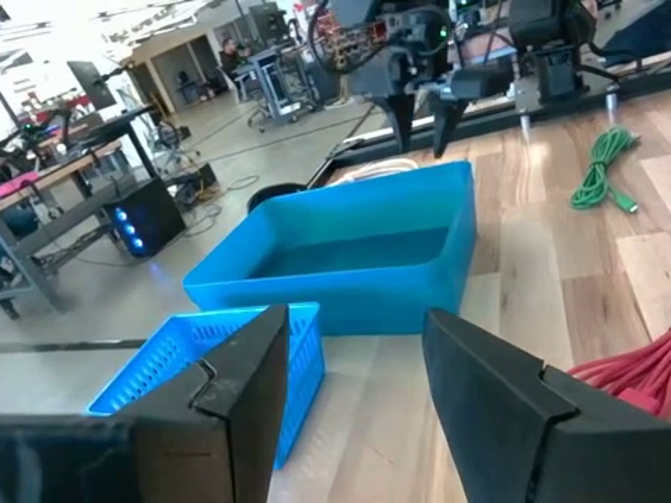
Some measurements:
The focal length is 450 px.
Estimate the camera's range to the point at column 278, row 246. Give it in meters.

Roughly 0.577 m.

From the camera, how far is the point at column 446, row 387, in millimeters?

I'd estimate 91 mm.

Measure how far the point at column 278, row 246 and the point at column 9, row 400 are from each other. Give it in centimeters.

Looks like 231.6 cm.

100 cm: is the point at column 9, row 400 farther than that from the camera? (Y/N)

Y

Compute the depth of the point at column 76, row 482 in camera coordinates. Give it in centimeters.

Estimated at 3.4 cm.

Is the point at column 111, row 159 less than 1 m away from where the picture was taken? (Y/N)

N

